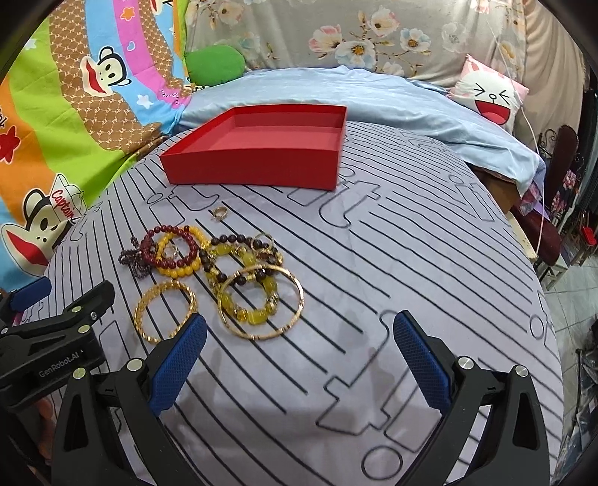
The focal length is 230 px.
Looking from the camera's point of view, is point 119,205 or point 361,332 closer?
point 361,332

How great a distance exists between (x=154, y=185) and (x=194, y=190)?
0.095m

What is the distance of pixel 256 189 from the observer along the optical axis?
0.879 ft

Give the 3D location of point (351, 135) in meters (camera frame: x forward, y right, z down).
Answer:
(0.383, 0.095, -0.215)

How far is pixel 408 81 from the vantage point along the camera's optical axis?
0.898 meters

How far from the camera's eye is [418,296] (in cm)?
16.5

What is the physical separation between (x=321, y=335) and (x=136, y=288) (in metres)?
0.173

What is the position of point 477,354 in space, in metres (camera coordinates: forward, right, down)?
(0.125, 0.135, 0.078)

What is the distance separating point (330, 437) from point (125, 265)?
0.246m

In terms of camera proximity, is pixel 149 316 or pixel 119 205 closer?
pixel 149 316

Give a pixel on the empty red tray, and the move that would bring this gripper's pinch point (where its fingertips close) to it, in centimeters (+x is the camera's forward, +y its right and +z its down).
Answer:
(262, 170), offset (12.4, -4.5, -13.0)

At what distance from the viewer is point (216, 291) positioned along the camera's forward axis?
0.172m

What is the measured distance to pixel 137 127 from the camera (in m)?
0.441

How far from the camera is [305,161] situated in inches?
9.34

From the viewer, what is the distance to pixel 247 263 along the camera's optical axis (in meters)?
0.190

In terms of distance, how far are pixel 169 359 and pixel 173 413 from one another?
0.085 metres

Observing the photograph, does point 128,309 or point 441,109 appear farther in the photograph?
point 441,109

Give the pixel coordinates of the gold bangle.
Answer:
(165, 312)

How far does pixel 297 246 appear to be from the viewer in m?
0.205

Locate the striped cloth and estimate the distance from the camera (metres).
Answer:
[392, 262], 0.189 metres
